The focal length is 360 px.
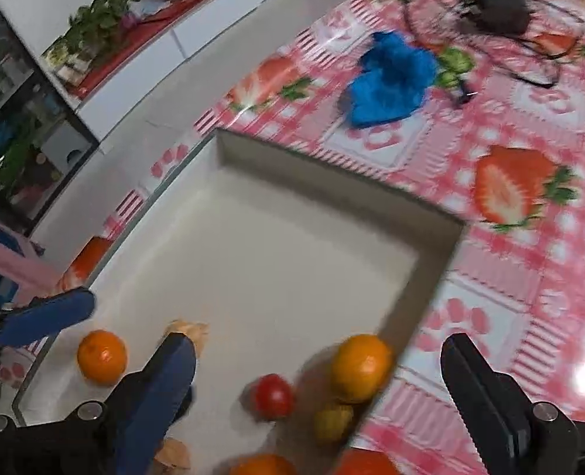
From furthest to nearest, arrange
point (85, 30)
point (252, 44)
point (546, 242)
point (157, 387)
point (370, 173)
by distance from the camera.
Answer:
1. point (252, 44)
2. point (85, 30)
3. point (370, 173)
4. point (546, 242)
5. point (157, 387)

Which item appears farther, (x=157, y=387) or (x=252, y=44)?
(x=252, y=44)

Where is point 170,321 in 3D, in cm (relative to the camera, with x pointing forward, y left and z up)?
(23.7, 8.6, -5.8)

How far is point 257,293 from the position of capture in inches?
9.09

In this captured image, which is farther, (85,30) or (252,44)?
(252,44)

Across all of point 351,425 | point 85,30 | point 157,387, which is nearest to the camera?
point 157,387

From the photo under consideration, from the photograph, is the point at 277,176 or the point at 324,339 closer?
the point at 324,339

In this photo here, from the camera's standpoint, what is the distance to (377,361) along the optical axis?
0.160 meters

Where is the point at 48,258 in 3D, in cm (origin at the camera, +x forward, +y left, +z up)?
(113.6, 92.0, -7.7)

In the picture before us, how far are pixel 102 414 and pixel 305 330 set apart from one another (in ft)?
0.491

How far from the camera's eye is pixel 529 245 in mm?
196

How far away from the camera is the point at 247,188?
0.915 feet

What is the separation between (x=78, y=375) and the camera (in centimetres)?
23.0

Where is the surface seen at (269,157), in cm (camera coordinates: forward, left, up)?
(26.4, 1.7, 5.9)

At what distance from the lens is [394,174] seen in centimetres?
25.4

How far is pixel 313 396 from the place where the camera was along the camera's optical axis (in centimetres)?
18.8

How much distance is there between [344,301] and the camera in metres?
0.212

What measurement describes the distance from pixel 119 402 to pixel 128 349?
0.585ft

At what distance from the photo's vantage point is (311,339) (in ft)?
0.676

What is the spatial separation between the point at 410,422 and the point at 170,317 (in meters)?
0.169

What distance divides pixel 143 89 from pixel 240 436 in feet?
5.146

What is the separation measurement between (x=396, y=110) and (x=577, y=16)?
14.11 inches

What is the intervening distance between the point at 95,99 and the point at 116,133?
18.5 cm
